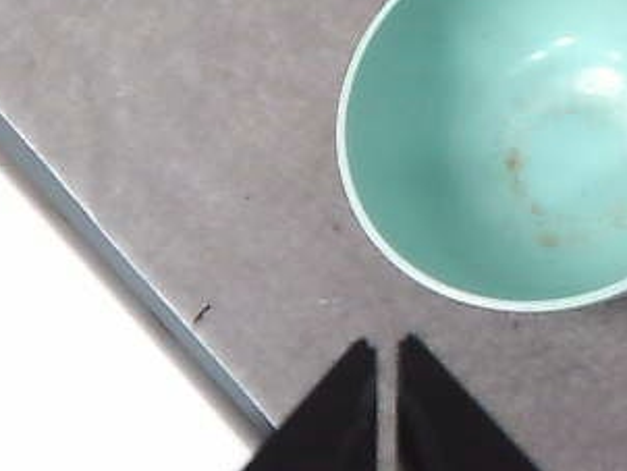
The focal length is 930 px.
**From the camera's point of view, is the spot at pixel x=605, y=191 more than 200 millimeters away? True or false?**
True.

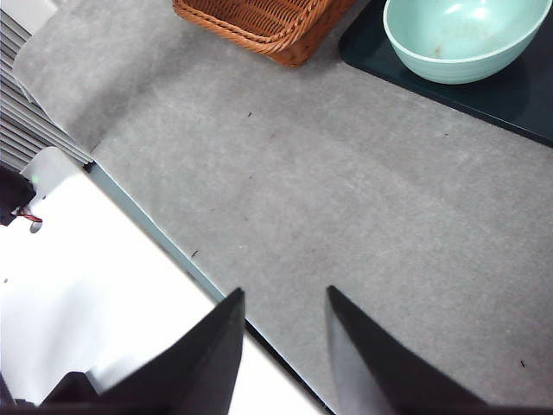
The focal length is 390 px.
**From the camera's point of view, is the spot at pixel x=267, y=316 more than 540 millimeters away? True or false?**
False.

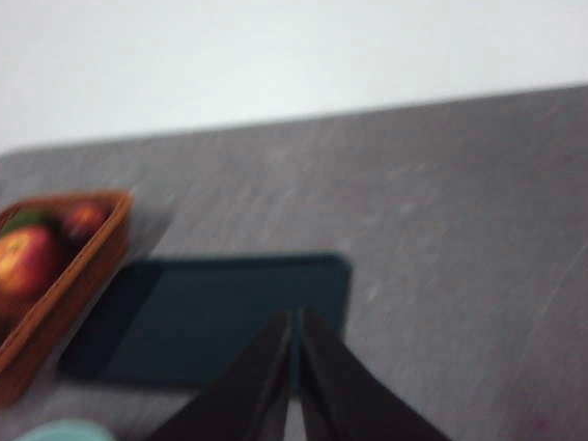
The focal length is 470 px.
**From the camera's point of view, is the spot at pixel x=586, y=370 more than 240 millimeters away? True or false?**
True.

